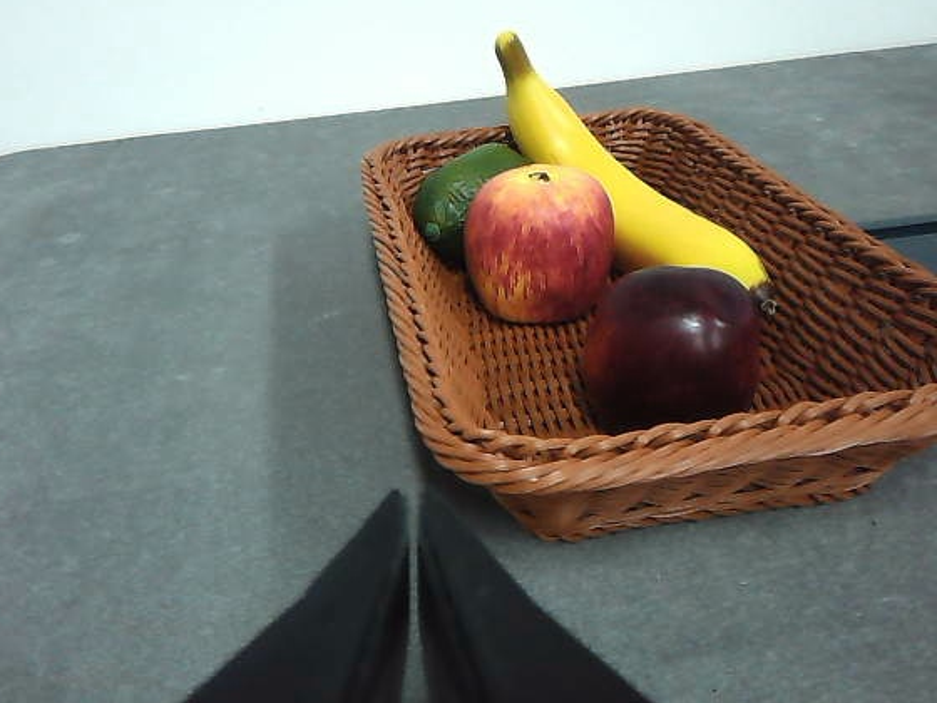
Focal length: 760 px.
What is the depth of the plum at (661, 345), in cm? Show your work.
Actual span ≈ 6.3 cm
Opposite edges: (582, 357), (762, 331)
Span in pixels = sqrt((762 - 582)^2 + (357 - 331)^2) = 182 px
Depth = focal length * actual span / span in pixels = 760 * 6.3 / 182 = 26.3 cm
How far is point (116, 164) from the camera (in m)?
0.630
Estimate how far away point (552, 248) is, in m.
0.327
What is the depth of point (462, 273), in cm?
40.6
